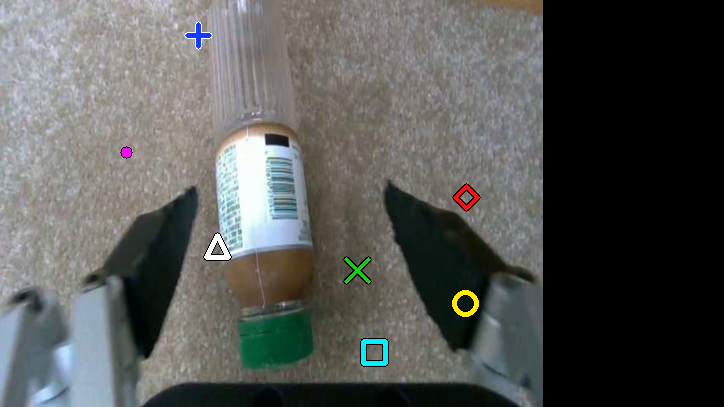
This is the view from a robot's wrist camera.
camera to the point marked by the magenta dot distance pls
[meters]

0.197 m.

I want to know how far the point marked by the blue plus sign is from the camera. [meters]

0.221 m.

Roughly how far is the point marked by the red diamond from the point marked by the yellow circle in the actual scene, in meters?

0.139 m.

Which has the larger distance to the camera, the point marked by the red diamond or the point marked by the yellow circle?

The point marked by the red diamond.

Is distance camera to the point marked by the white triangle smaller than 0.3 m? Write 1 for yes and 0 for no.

1

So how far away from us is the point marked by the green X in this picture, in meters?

0.184 m.

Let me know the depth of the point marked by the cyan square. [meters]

0.174 m.

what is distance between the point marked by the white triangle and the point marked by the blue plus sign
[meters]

0.130 m.

